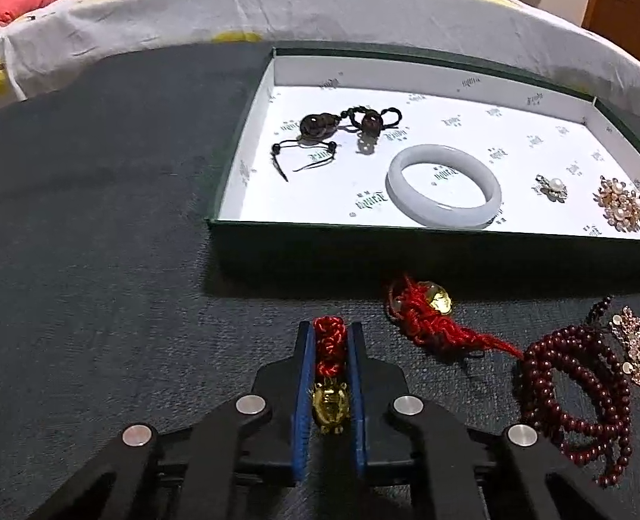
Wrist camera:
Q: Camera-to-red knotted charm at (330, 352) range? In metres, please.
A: roughly 0.120 metres
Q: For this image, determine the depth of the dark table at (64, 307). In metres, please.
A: roughly 0.142 metres
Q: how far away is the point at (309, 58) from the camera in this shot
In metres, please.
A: roughly 0.271 metres
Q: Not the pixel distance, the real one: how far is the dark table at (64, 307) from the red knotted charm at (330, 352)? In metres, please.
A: roughly 0.126 metres
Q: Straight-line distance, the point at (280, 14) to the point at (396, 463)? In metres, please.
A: roughly 0.547 metres
